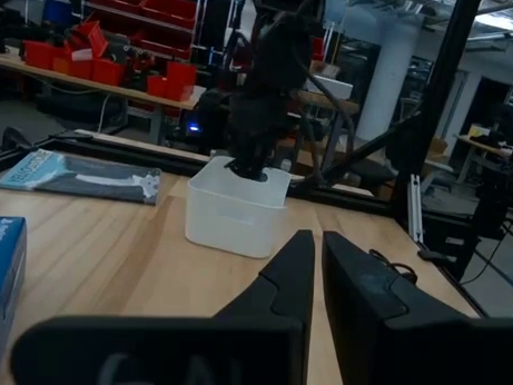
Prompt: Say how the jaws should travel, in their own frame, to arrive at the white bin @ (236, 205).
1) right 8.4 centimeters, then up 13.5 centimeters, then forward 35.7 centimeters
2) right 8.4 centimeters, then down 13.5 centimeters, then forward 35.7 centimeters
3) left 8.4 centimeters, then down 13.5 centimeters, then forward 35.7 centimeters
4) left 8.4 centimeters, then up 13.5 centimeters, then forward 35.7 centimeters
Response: 3) left 8.4 centimeters, then down 13.5 centimeters, then forward 35.7 centimeters

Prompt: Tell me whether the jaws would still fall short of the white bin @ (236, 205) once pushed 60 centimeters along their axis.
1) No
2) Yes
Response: 1) No

